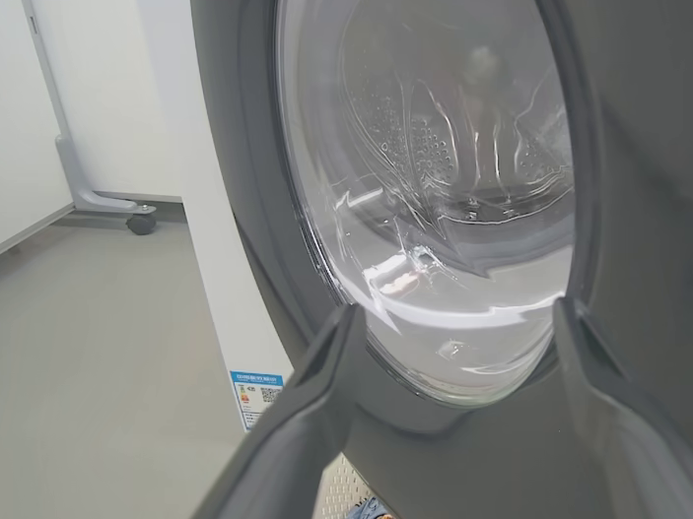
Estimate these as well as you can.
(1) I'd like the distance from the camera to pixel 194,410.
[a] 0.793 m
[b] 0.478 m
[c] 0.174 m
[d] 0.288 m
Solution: [a]
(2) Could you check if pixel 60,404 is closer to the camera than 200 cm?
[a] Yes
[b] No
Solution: [a]
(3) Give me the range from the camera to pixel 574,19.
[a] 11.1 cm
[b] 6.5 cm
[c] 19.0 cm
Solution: [a]
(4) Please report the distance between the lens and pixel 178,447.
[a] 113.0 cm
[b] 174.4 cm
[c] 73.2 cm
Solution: [c]
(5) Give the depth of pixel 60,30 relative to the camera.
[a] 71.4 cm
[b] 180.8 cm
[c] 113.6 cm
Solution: [c]
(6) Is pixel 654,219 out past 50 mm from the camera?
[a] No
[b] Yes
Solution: [b]
